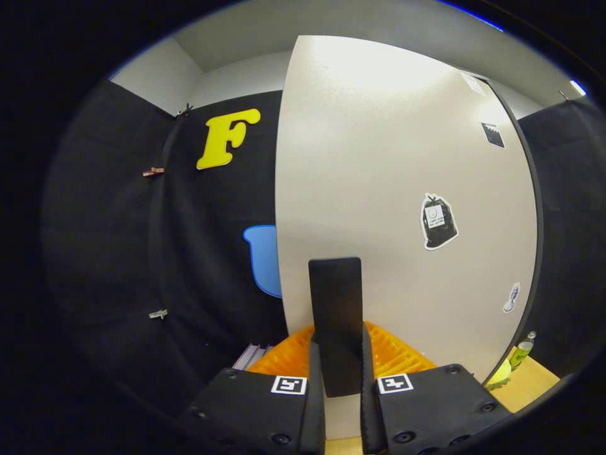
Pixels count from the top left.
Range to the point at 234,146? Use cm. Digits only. 76.0
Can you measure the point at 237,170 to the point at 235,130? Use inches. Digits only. 8.4
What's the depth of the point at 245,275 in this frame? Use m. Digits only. 0.772
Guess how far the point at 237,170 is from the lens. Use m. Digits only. 0.766
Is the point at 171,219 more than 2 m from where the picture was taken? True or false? False.
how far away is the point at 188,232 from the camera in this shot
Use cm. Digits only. 77.9
